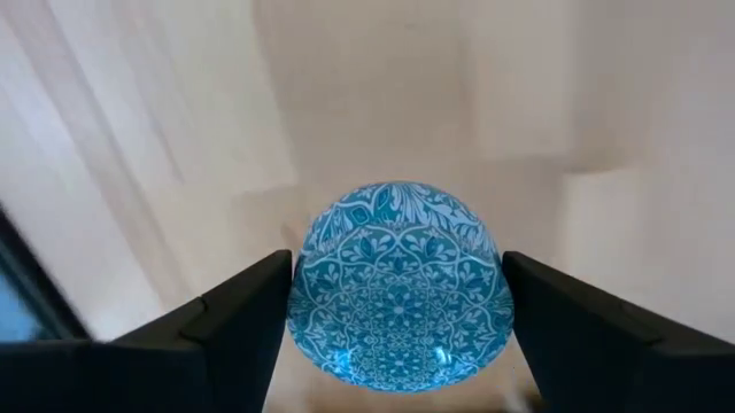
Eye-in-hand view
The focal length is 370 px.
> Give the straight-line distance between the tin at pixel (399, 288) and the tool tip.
17 millimetres
